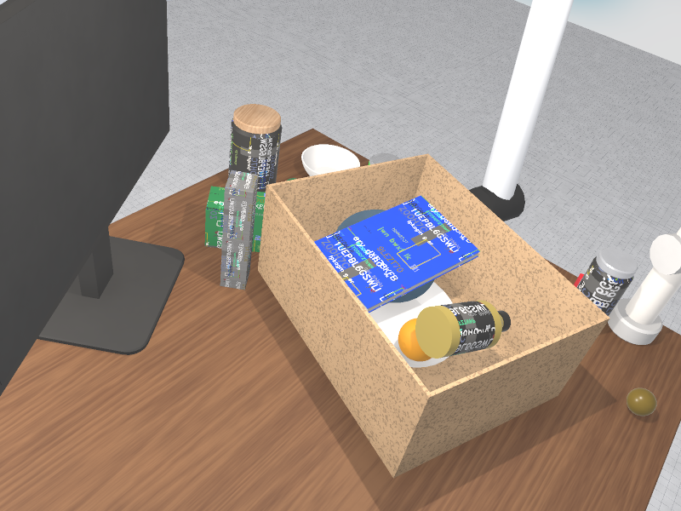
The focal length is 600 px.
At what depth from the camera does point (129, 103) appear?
81.9cm

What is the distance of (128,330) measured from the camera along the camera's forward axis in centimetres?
83.8

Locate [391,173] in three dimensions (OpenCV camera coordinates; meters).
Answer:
(0.083, -0.135, 0.992)

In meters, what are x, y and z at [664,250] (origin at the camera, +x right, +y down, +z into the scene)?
(0.487, -0.007, 0.908)

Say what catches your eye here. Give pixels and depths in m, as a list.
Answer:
- bowl [328,159]: 1.241 m
- box [237,228]: 0.866 m
- ball [641,402]: 0.864 m
- jar [608,278]: 0.915 m

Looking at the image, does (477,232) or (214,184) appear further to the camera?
(214,184)

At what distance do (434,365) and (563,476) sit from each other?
22.2 centimetres

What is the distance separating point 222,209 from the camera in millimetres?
960

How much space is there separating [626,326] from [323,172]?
0.623 metres

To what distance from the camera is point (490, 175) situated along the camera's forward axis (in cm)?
96.4

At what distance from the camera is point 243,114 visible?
3.444 feet

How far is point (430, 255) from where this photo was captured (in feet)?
2.957

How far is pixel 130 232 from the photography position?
39.49 inches

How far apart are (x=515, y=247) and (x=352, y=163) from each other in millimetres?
442

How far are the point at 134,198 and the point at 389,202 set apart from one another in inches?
63.79

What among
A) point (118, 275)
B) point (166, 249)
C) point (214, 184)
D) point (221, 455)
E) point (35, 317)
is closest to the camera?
point (35, 317)

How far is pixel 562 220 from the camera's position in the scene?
2771 millimetres

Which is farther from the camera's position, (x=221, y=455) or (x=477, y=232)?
(x=477, y=232)
